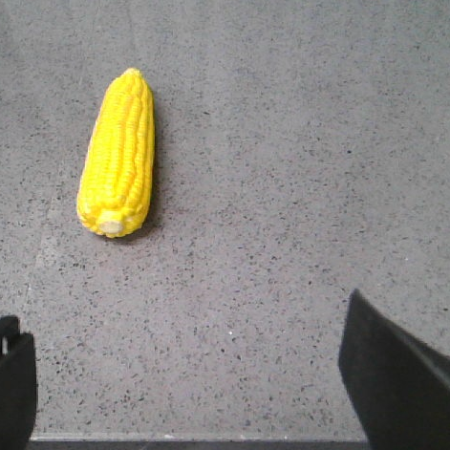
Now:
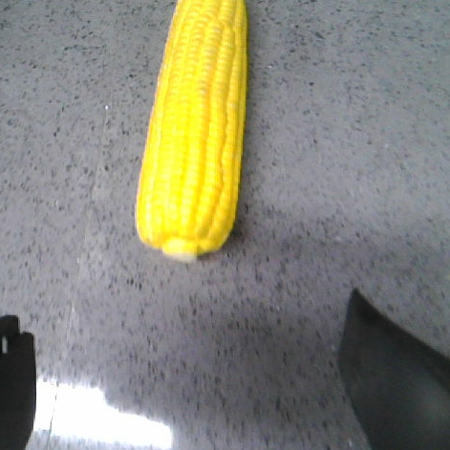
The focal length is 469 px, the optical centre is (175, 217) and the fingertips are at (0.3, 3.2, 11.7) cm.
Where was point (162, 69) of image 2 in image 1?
[95, 124]
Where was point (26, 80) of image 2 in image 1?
[1, 155]
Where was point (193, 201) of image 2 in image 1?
[114, 180]
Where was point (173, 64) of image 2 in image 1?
[101, 117]
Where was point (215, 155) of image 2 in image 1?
[130, 157]
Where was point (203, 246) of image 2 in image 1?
[126, 215]
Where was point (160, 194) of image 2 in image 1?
[92, 181]
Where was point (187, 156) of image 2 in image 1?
[110, 157]
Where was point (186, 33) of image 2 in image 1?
[109, 103]
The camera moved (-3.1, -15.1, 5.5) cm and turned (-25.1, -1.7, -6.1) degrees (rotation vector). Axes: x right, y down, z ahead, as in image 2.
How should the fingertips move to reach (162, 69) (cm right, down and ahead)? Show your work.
Same point in image 1: (95, 124)
Lens distortion: small
Without the rotation = (95, 124) rotated by (25.1, 1.7, 6.1) degrees = (119, -136)
Disparity in y = -136 − 69 = -205 px
Pixels from centre = -136 − 217 = -353 px
Depth = (focal length × move down − pixels from centre × move ahead) ÷ disparity = (469 × (-15.1) − (-353) × 5.5) ÷ (-205) = (-7081.9 − (-1941.5)) ÷ (-205) = -5140.4 ÷ (-205) = 25.1 cm
Right of the camera = (x − centre x) × depth ÷ focal length = (162 − 175) × 25.1 ÷ 469 = -0.7 cm
Down from the camera = (y − centre y) × depth ÷ focal length = (69 − 217) × 25.1 ÷ 469 = -7.9 cm
From the fingertips = (right, down, depth) − fingertips = (-0.7, -7.9, 25.1) − (0.3, 3.2, 11.7) = (-1.0, -11.1, 13.4) cm
Would closing now pinch that exact spot? no
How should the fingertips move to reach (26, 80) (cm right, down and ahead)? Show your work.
Same point in image 1: (1, 155)
Lens distortion: small
Without the rotation = (1, 155) rotated by (25.1, 1.7, 6.1) degrees = (7, -103)
Disparity in y = -103 − 80 = -183 px
Pixels from centre = -103 − 217 = -320 px
Depth = (focal length × move down − pixels from centre × move ahead) ÷ disparity = (469 × (-15.1) − (-320) × 5.5) ÷ (-183) = (-7081.9 − (-1760)) ÷ (-183) = -5321.9 ÷ (-183) = 29.1 cm
Right of the camera = (x − centre x) × depth ÷ focal length = (26 − 175) × 29.1 ÷ 469 = -9.2 cm
Down from the camera = (y − centre y) × depth ÷ focal length = (80 − 217) × 29.1 ÷ 469 = -8.5 cm
From the fingertips = (right, down, depth) − fingertips = (-9.2, -8.5, 29.1) − (0.3, 3.2, 11.7) = (-9.5, -11.7, 17.4) cm
Would closing now pinch that exact spot? no
